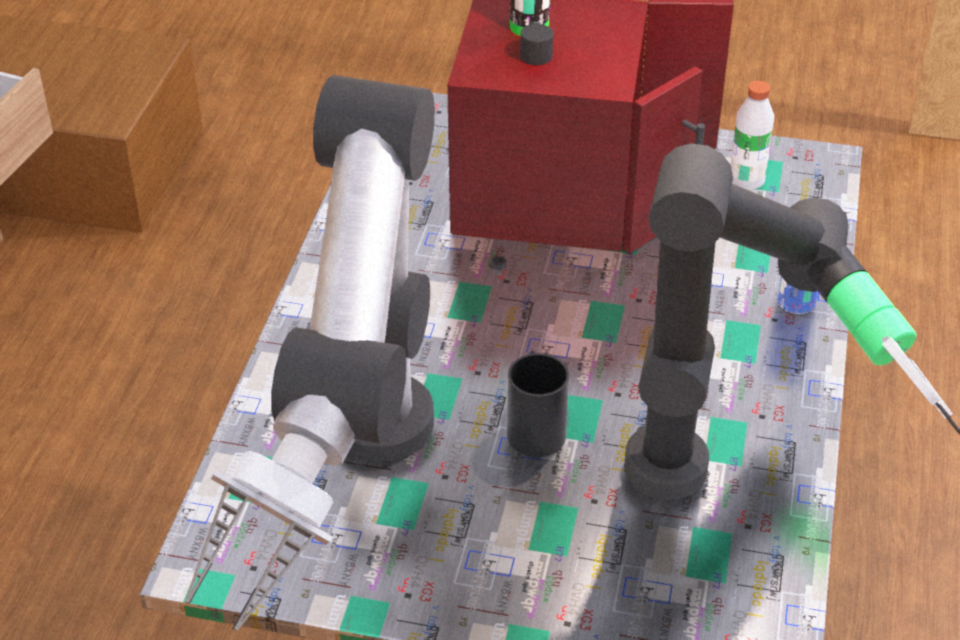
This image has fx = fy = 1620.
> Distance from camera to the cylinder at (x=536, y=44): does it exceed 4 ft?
Yes
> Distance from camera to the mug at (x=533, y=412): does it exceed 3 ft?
Yes
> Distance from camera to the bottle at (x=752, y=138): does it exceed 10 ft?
No
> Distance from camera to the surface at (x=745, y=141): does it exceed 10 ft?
No
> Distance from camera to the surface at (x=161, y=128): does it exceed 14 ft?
No
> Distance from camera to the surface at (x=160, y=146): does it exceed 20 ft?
No
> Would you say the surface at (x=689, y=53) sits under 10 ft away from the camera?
Yes
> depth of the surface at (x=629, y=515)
6.4 ft or so.
